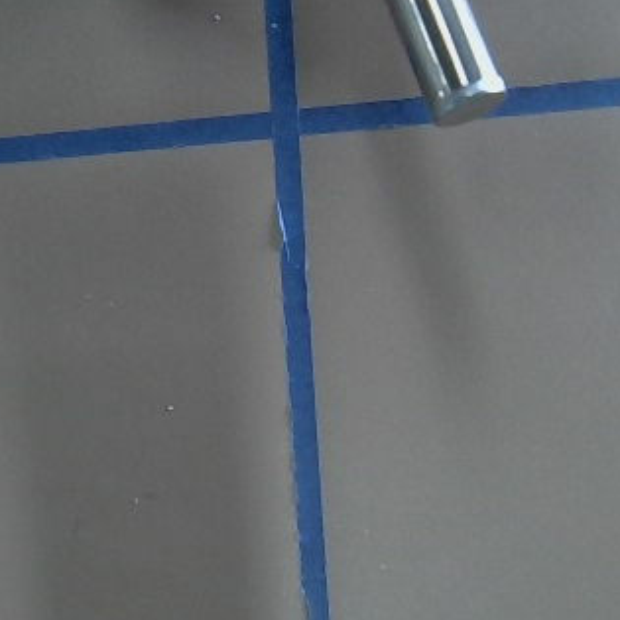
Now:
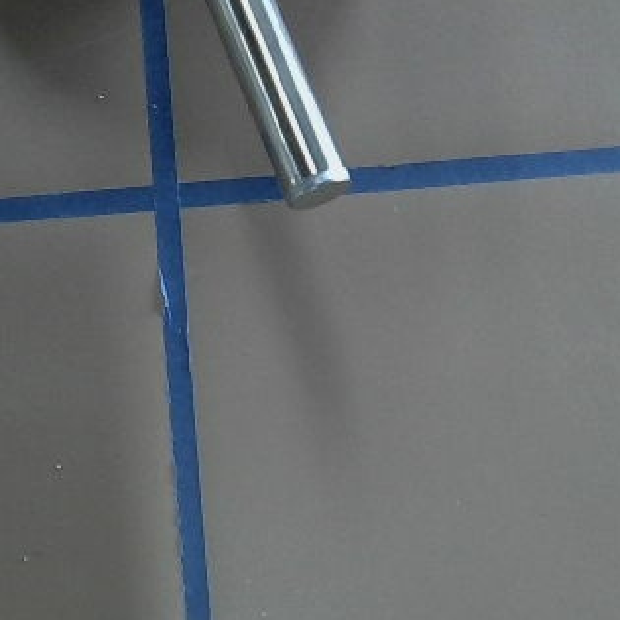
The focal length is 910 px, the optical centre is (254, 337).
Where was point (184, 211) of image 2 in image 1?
[304, 139]
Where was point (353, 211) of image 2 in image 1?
[491, 137]
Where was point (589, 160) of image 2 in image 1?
out of view
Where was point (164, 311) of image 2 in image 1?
[282, 247]
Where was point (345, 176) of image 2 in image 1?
[500, 86]
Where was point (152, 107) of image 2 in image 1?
[271, 26]
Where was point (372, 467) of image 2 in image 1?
[504, 416]
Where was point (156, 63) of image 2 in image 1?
out of view
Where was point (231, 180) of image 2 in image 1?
[355, 104]
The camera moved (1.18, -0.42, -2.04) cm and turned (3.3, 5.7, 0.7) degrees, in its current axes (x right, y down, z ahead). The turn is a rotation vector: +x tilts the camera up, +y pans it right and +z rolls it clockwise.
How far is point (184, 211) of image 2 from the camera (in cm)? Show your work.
In image 1: (304, 139)
Lens distortion: small
With the camera's turn undone = (304, 139) rotated by (-3.3, -5.7, -0.7) degrees = (211, 193)
Parallax in x = 211 − 184 = 27 px
Pixels from centre = 211 − 254 = -43 px
Depth = (focal length × move right − pixels from centre × move ahead) ÷ parallax = (910 × 1.18 − (-43) × (-2.04)) ÷ 27 = (1073.8 − 87.72) ÷ 27 = 986.08 ÷ 27 = 36.5 cm
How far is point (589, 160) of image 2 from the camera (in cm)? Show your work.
In image 1: out of view, so can't triangulate
Estimated depth ≈ 36.0 cm
